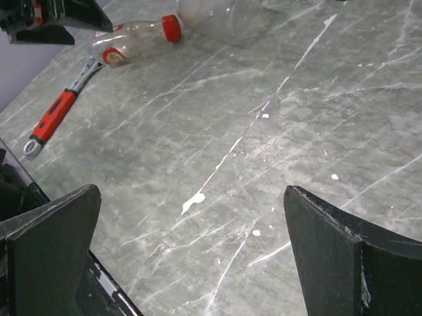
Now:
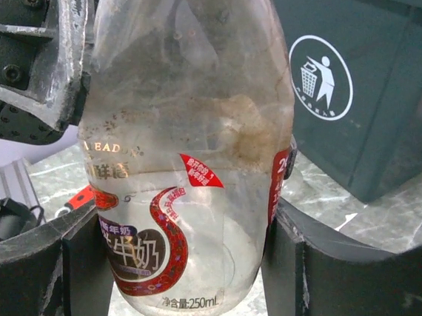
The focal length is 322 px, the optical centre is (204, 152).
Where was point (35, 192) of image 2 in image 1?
[2, 140]
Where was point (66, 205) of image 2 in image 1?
[31, 137]
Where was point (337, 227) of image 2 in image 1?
[316, 37]
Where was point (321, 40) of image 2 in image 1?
out of view
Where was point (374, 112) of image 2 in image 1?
out of view
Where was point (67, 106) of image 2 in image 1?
moved
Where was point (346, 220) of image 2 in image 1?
[325, 26]
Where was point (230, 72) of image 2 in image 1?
moved
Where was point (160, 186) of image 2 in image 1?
moved
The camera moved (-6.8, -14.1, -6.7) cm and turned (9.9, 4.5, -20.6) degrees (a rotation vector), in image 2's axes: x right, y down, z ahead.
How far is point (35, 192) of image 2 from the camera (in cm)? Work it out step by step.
Match in image 1: (2, 140)
Lens distortion: small
Corrected for the turn = (2, 140) rotated by (-9.9, -4.5, 20.6) degrees = (-24, 117)
Disparity in y = 117 - 192 = -75 px
Pixels from centre = 117 - 152 = -35 px
Depth = (focal length * move down - pixels from centre * move ahead) / disparity = (322 * (-14.1) - (-35) * (-6.7)) / (-75) = (-4540.2 - 234.5) / (-75) = -4774.7 / (-75) = 63.7 cm
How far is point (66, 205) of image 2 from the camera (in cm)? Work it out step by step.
Match in image 1: (31, 137)
Lens distortion: small
Corrected for the turn = (31, 137) rotated by (-9.9, -4.5, 20.6) degrees = (7, 125)
Disparity in y = 125 - 205 = -80 px
Pixels from centre = 125 - 152 = -27 px
Depth = (focal length * move down - pixels from centre * move ahead) / disparity = (322 * (-14.1) - (-27) * (-6.7)) / (-80) = (-4540.2 - 180.9) / (-80) = -4721.1 / (-80) = 59.0 cm
